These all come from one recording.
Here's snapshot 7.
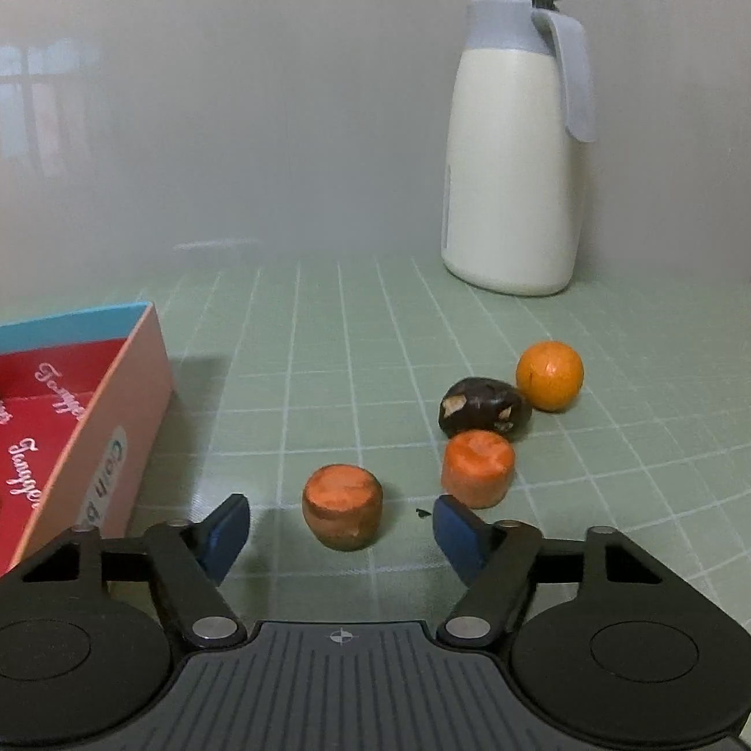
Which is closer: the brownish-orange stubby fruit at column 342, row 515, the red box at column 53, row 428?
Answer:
The brownish-orange stubby fruit
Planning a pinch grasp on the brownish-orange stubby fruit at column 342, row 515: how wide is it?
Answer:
29 millimeters
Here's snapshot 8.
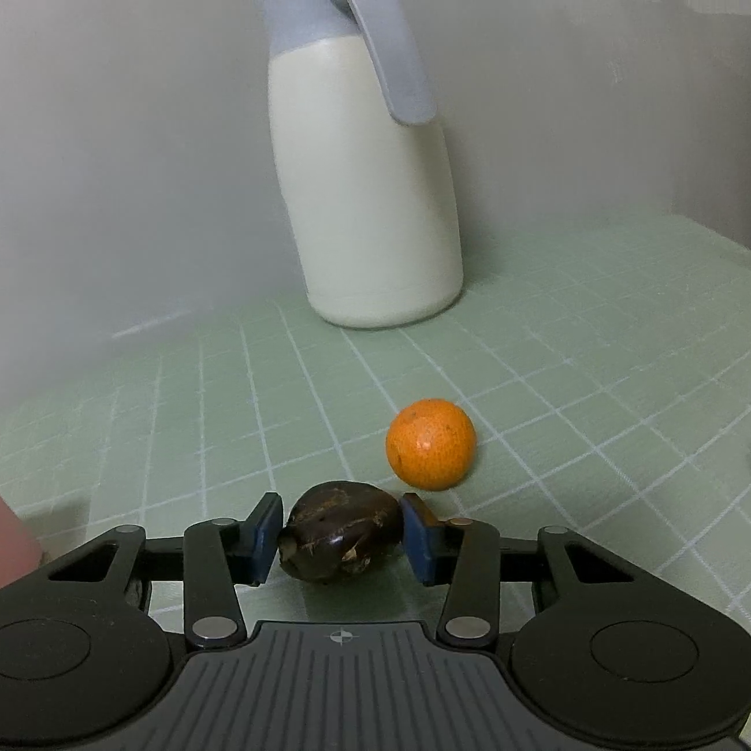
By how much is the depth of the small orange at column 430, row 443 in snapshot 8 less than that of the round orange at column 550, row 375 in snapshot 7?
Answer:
35 millimeters
